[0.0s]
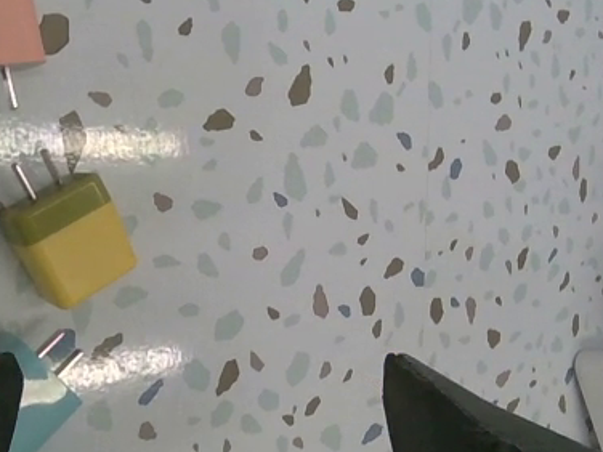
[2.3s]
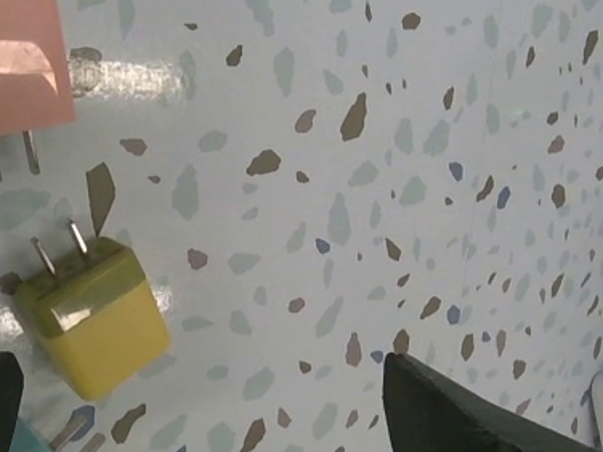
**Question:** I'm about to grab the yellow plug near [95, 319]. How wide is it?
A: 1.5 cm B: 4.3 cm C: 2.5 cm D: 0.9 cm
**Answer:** B

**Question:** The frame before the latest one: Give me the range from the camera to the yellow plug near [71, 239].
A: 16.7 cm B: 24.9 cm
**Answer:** B

